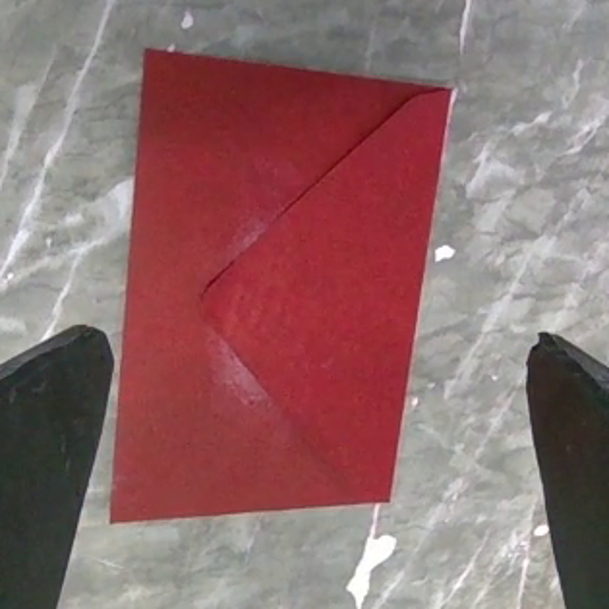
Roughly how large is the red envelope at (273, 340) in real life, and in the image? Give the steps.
Physical span ≈ 16.4 cm
Edges: (258, 509), (298, 70)
Apparent span = √((298 - 258)² + (509 - 70)²) = 441 px
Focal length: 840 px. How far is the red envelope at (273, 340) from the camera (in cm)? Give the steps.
Depth = focal length · physical span / apparent span = 840 · 16.4 / 441 = 31.2 cm
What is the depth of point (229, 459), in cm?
30.8
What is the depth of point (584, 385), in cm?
11.4
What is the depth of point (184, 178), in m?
0.281
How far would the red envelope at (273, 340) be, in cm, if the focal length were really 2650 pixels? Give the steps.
Depth = focal length · physical span / apparent span = 2650 · 16.4 / 441 = 98.5 cm
